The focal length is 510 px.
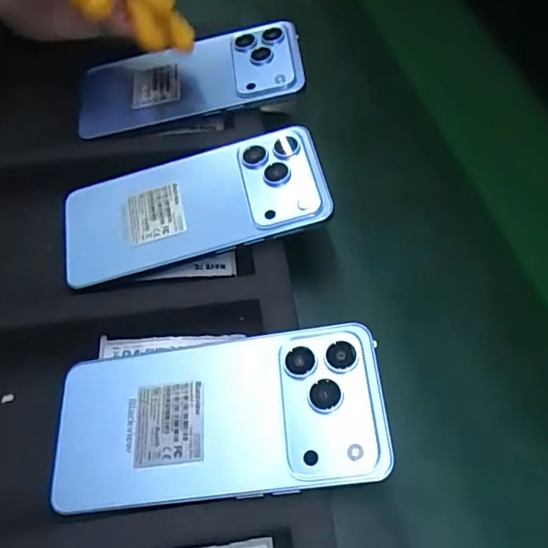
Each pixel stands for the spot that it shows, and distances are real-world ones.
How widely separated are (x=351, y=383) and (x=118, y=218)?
0.577 ft

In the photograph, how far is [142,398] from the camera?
260mm

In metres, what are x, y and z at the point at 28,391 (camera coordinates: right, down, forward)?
(-0.135, 0.065, 0.279)

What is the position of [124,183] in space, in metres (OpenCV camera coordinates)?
(-0.096, -0.058, 0.328)

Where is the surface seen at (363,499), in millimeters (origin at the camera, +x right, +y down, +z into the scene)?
(44, 110, 246)

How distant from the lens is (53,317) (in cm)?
29.1

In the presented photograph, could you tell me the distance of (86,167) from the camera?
0.341 meters

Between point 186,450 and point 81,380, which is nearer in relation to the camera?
point 186,450

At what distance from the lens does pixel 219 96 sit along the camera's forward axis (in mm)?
349

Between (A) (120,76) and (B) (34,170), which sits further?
(A) (120,76)

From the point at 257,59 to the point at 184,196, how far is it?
120mm

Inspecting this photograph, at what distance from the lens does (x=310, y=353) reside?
0.253 m

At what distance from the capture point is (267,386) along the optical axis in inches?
9.95

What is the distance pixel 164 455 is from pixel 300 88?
24.4 centimetres

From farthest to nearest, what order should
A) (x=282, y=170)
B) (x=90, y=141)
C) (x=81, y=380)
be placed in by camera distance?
1. (x=90, y=141)
2. (x=282, y=170)
3. (x=81, y=380)

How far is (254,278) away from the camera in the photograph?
29.3 centimetres

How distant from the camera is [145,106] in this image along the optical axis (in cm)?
36.1

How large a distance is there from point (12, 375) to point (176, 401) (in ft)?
0.319

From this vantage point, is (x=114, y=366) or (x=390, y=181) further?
(x=390, y=181)

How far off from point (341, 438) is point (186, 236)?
0.146 metres

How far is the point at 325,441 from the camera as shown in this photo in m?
0.233

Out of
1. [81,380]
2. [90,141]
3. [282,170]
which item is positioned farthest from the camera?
[90,141]

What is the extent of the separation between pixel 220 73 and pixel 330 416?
9.82 inches
